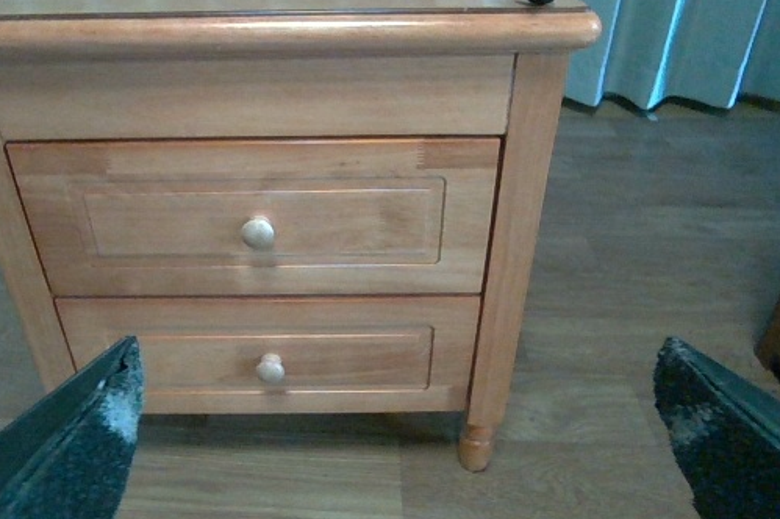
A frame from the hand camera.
Query: What forward distance along the gripper's axis separates the fingertips from the drawer located at (305,216)?
Result: 347 mm
Query: Along the tool's pointing axis, how far past the tip is the honey-coloured wooden nightstand located at (260,158)?
Result: 346 mm
Query: Does the honey-coloured wooden nightstand located at (260,158) sit on the left-hand side of the gripper in this picture?
Result: yes
